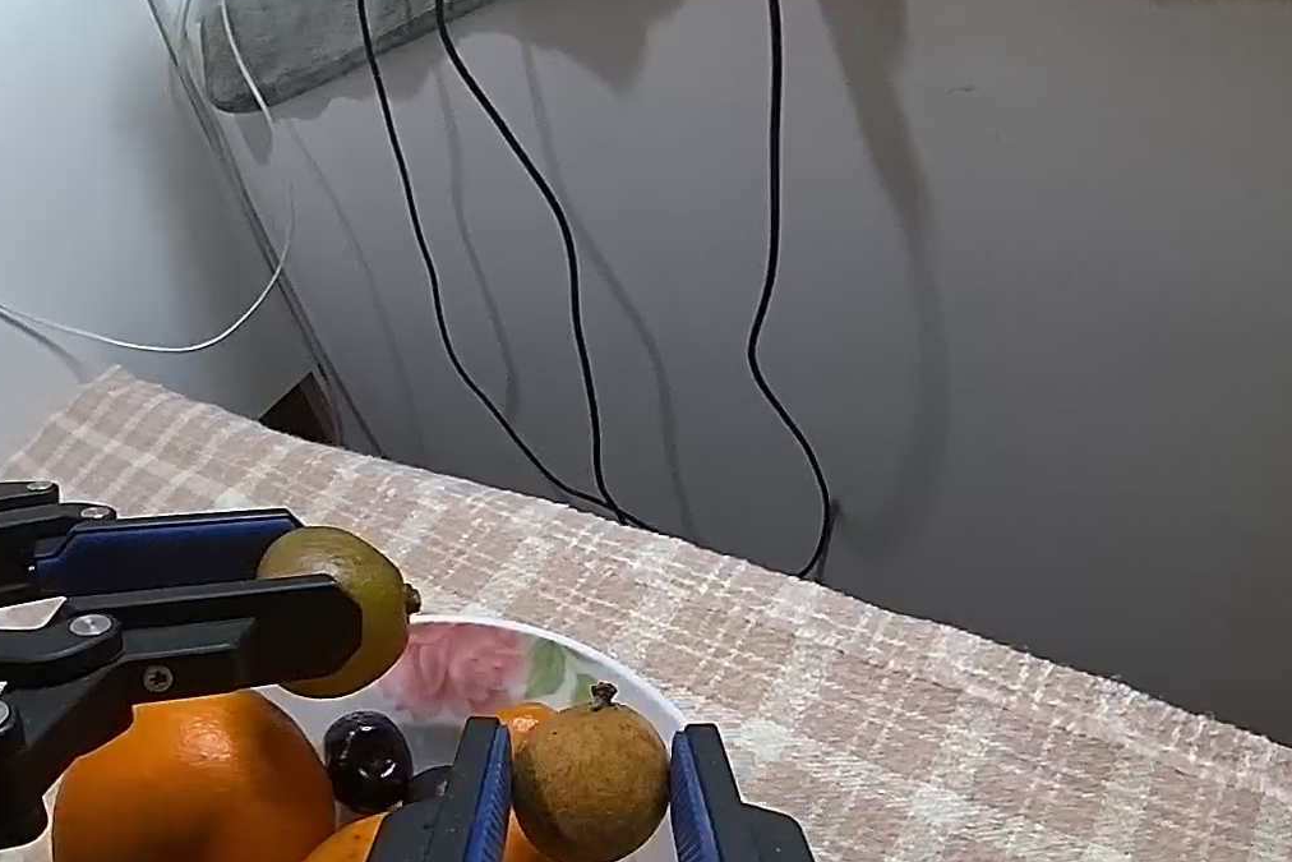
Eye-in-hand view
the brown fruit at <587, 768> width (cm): 2.6
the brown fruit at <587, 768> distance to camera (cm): 11.6
